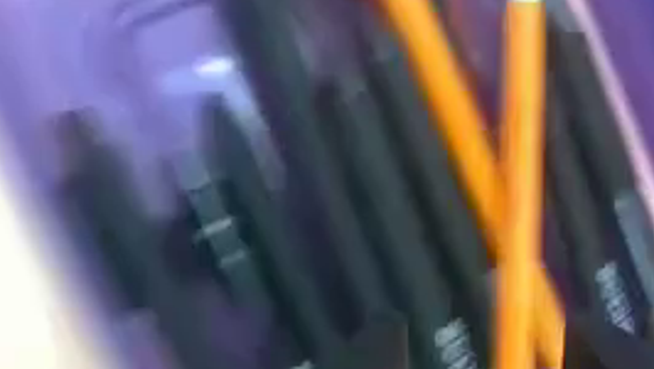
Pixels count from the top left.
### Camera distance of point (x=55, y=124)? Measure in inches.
approximately 6.6 inches

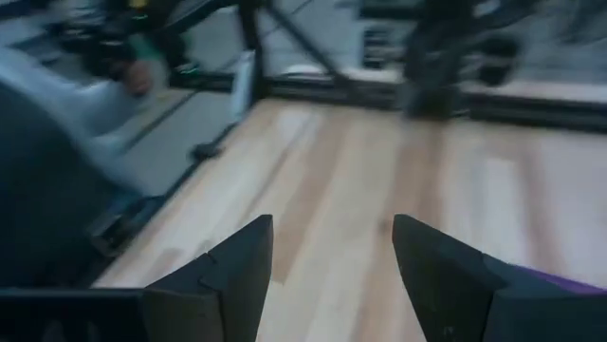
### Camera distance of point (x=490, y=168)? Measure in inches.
approximately 18.1 inches

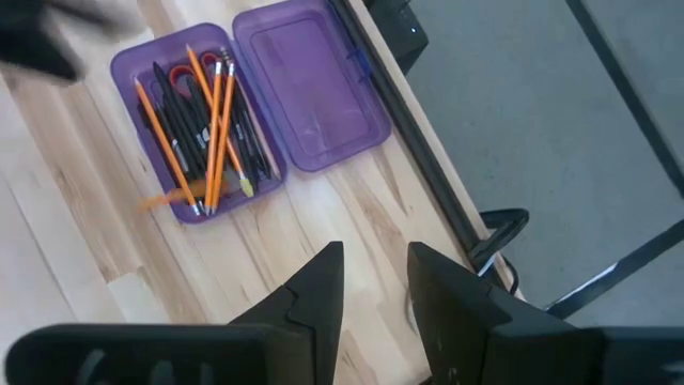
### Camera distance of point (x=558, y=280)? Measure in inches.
approximately 54.7 inches

